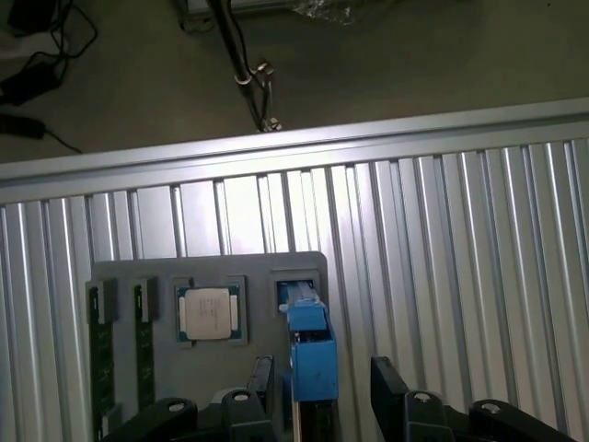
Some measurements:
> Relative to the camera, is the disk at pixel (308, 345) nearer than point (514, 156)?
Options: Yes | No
Yes
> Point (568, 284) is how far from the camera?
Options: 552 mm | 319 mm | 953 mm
319 mm
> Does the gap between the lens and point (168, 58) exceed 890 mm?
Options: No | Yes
Yes
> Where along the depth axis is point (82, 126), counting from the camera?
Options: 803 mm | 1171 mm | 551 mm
1171 mm
